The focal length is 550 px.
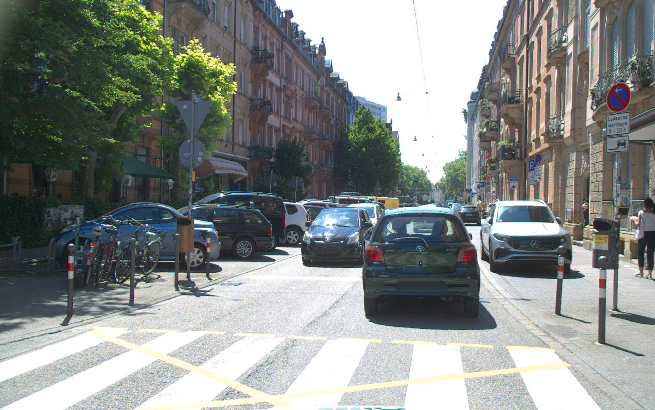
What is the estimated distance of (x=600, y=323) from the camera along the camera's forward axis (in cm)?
696

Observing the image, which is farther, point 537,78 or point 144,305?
point 537,78

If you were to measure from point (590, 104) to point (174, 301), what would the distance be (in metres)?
16.5

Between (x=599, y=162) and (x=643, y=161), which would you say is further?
(x=599, y=162)

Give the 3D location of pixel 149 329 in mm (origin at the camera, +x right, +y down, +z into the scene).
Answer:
(-2312, 1537, 6954)

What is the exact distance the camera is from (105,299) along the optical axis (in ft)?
28.8

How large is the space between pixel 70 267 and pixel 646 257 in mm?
12092

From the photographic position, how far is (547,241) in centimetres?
1239

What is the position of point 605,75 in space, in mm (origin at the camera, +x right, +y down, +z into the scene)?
(9057, -3990, 18326)

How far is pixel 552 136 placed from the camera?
90.1ft

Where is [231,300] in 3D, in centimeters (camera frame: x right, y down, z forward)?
(-171, 158, 928)

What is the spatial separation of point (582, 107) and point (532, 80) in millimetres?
13325

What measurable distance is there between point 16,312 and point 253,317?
3.25 m

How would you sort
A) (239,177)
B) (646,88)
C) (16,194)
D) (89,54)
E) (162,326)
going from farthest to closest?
(239,177), (16,194), (646,88), (89,54), (162,326)

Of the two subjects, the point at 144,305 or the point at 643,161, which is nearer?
the point at 144,305

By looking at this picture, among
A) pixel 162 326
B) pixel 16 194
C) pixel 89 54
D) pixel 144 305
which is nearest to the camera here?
pixel 162 326

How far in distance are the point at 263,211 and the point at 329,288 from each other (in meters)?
6.25

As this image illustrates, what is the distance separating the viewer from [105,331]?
6831mm

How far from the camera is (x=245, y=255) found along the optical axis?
15.8 meters

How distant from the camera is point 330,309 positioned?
8.28m

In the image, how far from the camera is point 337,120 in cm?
7643

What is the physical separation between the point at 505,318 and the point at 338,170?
71.3m

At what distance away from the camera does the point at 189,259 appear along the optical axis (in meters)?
13.2
